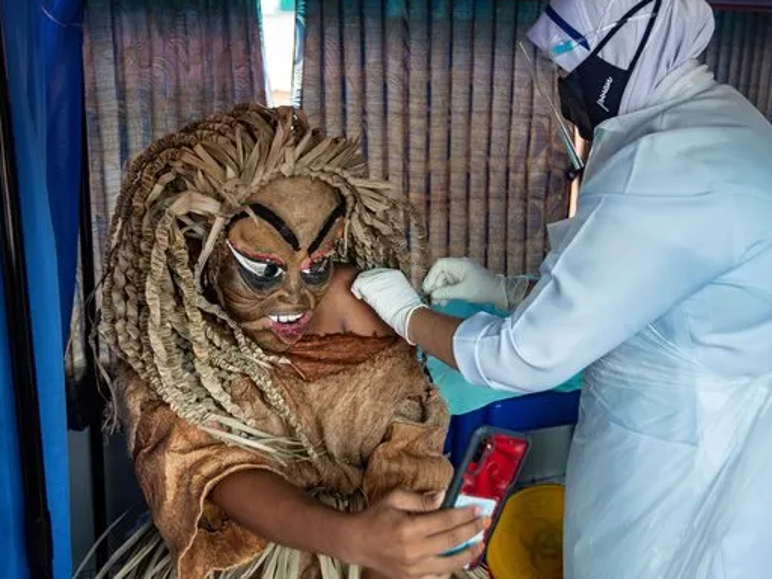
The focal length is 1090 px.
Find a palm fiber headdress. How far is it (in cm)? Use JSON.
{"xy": [187, 255], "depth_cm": 146.8}
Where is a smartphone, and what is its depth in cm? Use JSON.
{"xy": [487, 475], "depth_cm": 128.1}
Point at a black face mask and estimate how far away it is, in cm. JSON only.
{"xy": [600, 74], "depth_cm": 152.4}
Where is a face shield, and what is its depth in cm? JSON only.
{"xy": [588, 49], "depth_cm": 151.2}
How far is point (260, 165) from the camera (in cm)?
148.0
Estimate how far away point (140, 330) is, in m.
1.48
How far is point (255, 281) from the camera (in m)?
1.49
